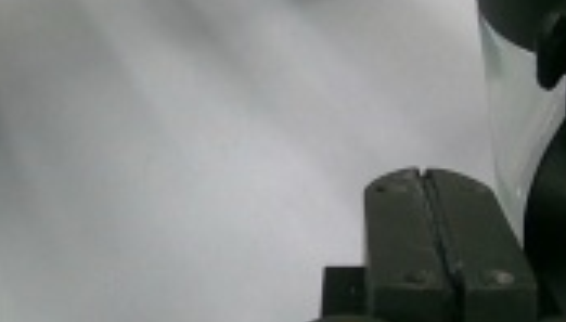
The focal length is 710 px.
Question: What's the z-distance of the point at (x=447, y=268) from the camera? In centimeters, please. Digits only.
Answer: 7.9

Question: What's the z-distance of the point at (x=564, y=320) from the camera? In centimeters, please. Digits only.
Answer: 6.9

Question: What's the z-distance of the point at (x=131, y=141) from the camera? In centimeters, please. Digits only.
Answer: 21.0

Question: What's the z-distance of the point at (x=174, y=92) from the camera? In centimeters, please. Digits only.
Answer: 21.7

